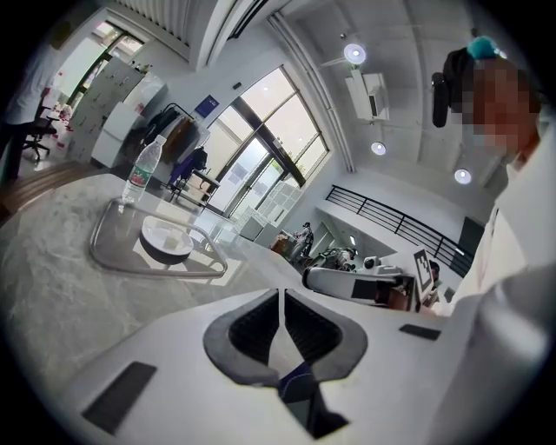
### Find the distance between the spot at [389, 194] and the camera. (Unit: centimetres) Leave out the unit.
398.3

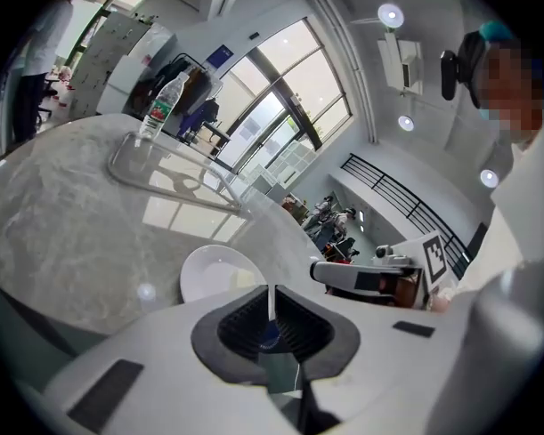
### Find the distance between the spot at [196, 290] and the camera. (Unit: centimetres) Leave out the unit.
13.8

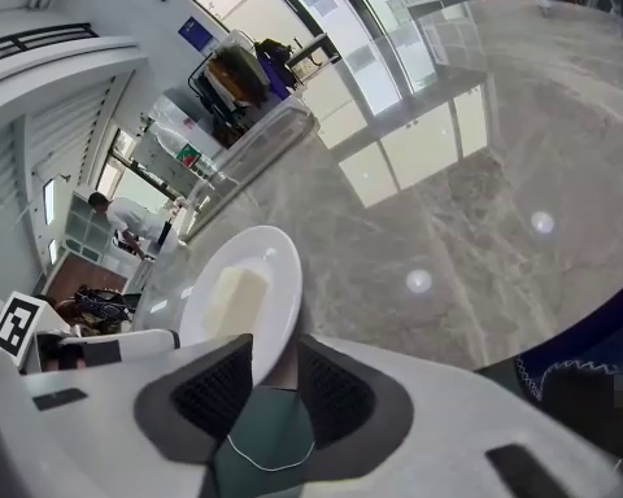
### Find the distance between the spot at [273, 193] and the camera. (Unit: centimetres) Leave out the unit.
22.9

